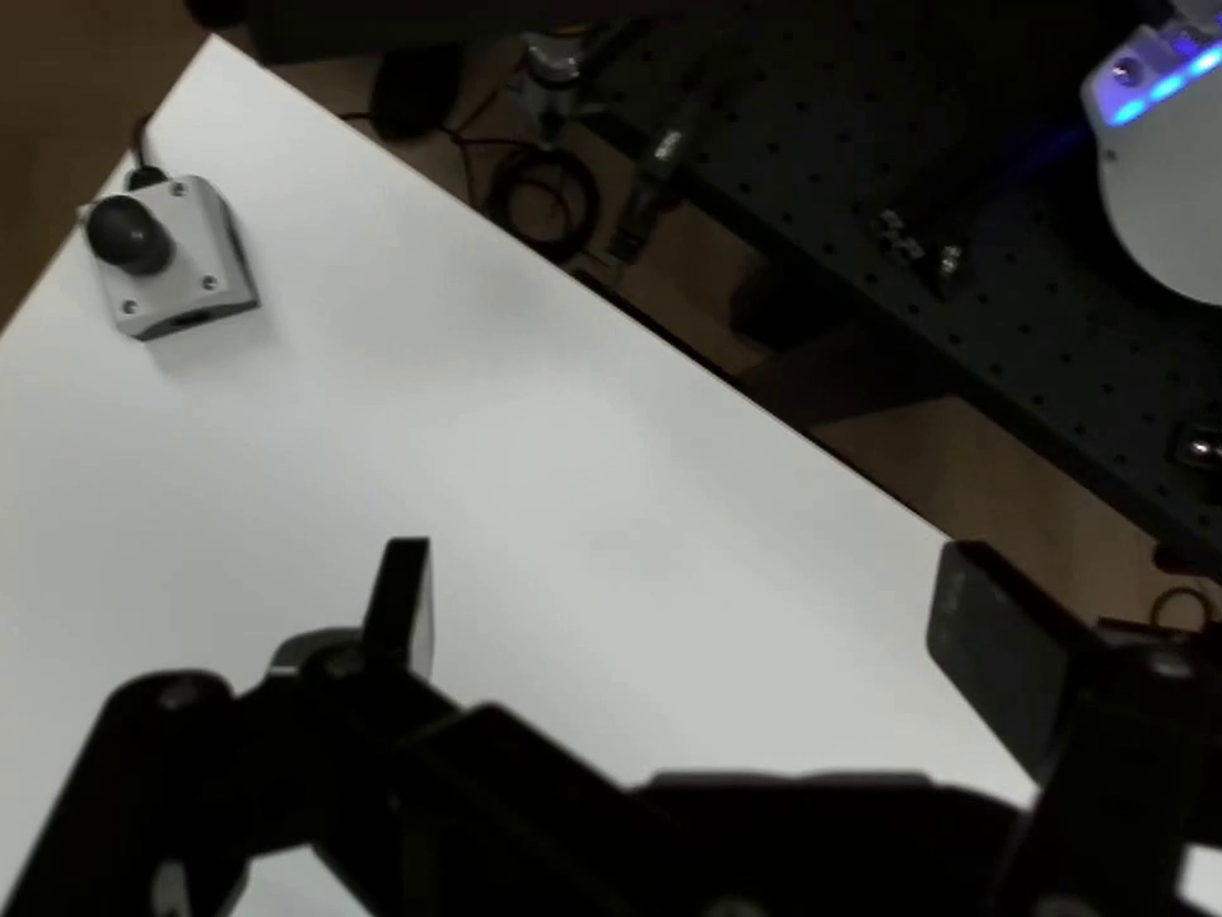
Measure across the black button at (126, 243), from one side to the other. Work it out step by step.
Physical span: about 3.7 cm
Edges: (116, 267), (144, 205)
Span in the image = sqrt((144 - 116)^2 + (267 - 205)^2) = 68 px
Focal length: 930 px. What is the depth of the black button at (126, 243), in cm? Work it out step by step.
Distance from the camera = focal length * physical span / span in the image = 930 * 3.7 / 68 = 50.6 cm
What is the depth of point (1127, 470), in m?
0.551
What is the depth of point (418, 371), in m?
0.601
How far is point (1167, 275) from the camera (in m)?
0.522
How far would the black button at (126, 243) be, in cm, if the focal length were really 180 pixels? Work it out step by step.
Distance from the camera = focal length * physical span / span in the image = 180 * 3.7 / 68 = 9.8 cm
